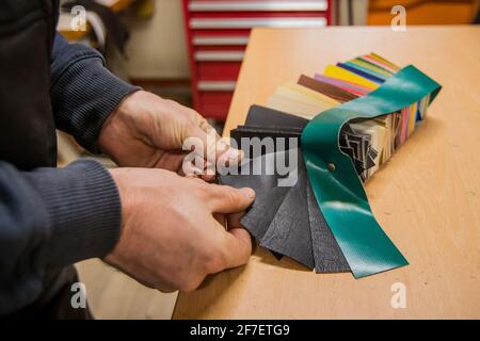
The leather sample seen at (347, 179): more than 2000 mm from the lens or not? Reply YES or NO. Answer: NO.
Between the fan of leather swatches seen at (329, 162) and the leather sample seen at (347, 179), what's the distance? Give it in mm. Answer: 28 mm.
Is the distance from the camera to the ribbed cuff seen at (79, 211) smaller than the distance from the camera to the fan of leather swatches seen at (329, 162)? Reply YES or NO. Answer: YES.
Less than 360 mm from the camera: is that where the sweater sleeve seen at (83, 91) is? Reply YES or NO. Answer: NO.
